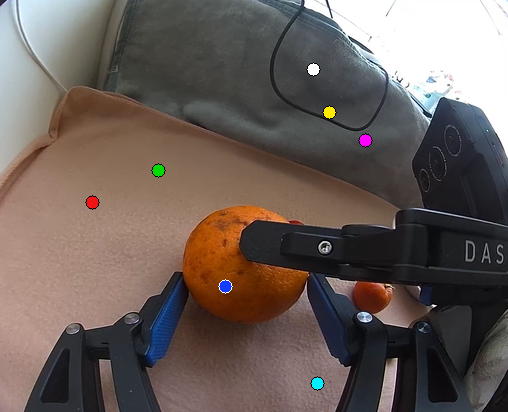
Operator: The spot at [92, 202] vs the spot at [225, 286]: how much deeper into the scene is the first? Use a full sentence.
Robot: The range offset of the spot at [92, 202] beyond the spot at [225, 286] is 4.1 cm.
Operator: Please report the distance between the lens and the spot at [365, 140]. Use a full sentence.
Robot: Seen from the camera, the spot at [365, 140] lies at a depth of 25.5 cm.
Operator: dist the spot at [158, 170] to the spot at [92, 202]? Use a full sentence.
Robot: The segment joining the spot at [158, 170] and the spot at [92, 202] has a length of 6.9 cm.
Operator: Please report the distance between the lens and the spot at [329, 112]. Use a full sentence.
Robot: Along the camera's viewing axis, the spot at [329, 112] is 23.9 cm out.
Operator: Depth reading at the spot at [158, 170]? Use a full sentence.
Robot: The estimated depth of the spot at [158, 170] from the camera is 18.5 cm.
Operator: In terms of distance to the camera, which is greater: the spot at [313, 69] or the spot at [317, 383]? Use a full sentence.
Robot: Seen from the camera, of the spot at [313, 69] and the spot at [317, 383] the further one is the spot at [313, 69].
